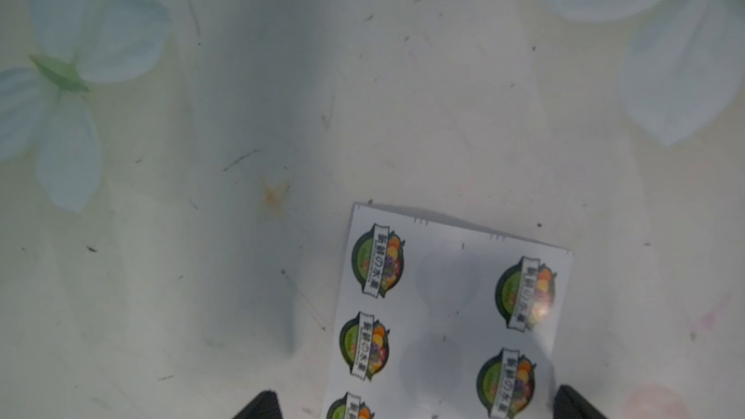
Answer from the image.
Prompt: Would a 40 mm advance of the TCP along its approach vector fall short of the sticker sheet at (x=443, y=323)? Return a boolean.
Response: False

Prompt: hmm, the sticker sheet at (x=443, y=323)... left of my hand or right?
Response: right

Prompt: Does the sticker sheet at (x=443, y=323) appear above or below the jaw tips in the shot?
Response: Above

